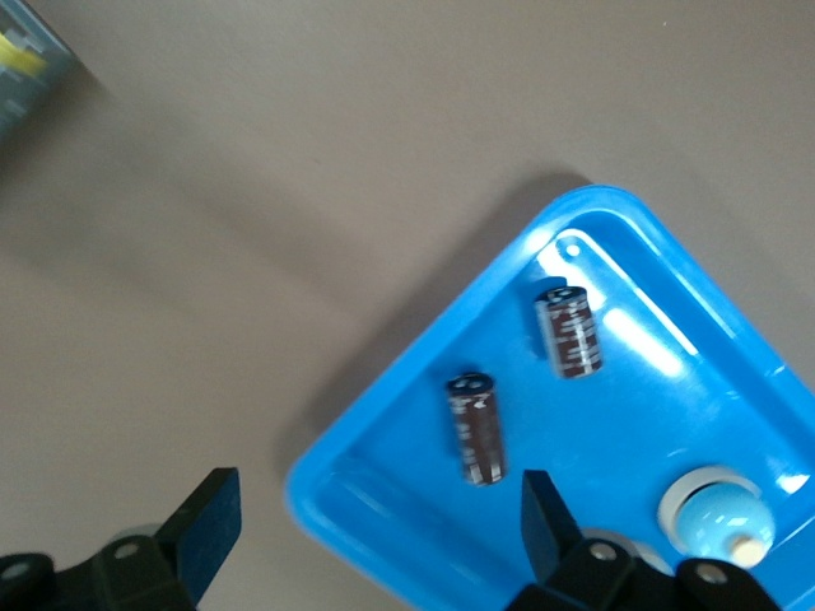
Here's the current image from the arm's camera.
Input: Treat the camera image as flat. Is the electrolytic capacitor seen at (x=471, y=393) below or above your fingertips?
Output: above
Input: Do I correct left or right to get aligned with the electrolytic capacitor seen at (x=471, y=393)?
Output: right
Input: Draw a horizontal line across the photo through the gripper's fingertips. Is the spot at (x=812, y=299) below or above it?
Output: above
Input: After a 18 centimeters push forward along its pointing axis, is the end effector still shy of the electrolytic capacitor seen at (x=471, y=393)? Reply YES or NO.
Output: NO
